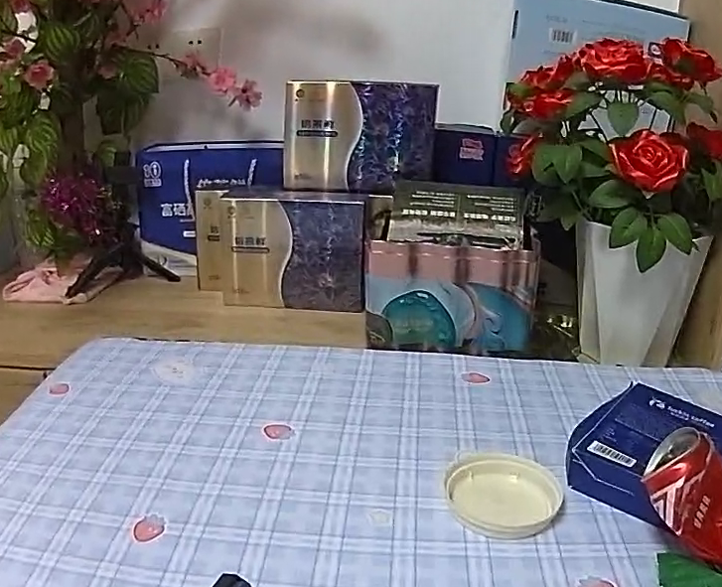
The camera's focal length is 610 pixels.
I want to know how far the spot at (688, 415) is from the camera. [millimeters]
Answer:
About 487 mm.
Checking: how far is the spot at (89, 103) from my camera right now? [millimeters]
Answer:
About 1032 mm.
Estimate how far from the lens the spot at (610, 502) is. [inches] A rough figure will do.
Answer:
About 17 in.
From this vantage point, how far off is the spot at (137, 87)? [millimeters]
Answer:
About 947 mm.
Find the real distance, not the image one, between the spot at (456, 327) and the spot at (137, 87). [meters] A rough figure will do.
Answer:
About 0.68 m.
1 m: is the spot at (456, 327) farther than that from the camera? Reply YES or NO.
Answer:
NO.
